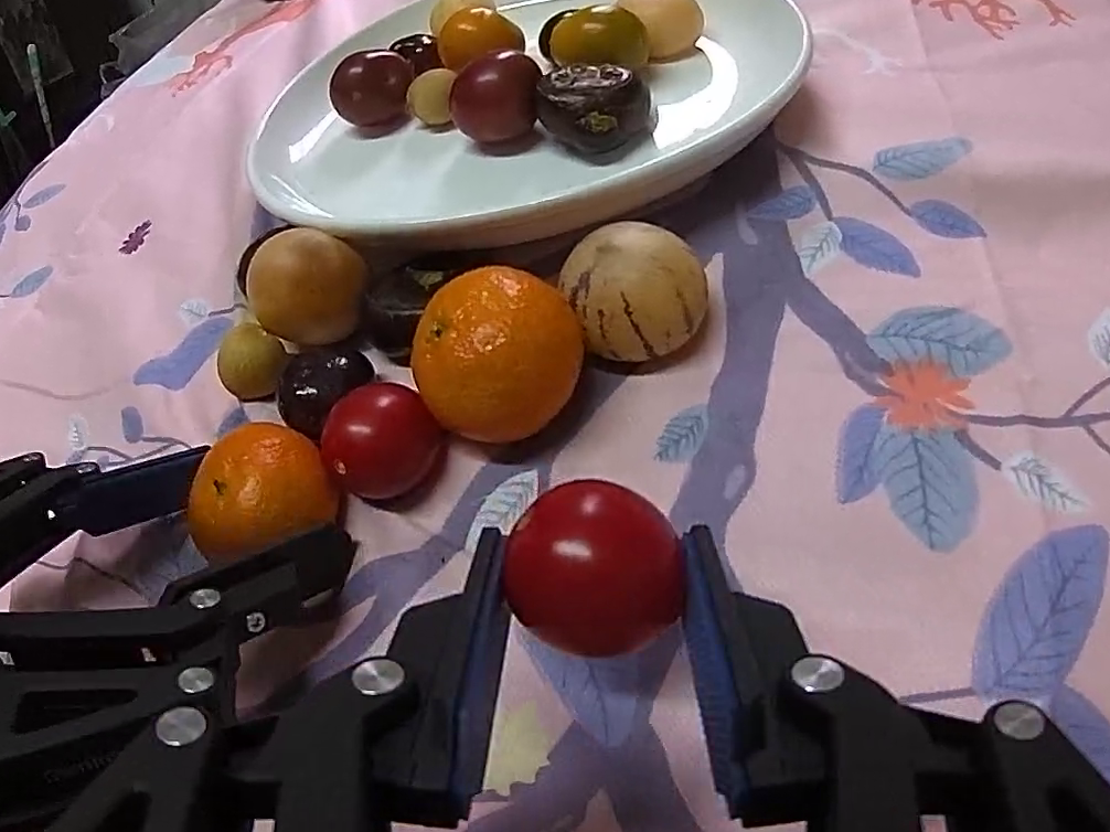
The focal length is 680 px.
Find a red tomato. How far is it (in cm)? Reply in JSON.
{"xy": [594, 567], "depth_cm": 10.5}
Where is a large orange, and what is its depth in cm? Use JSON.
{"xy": [495, 352], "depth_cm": 16.4}
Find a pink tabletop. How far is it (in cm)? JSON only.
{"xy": [994, 184], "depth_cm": 21.0}
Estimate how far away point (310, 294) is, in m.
0.202
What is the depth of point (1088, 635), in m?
0.118
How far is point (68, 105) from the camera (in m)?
1.266
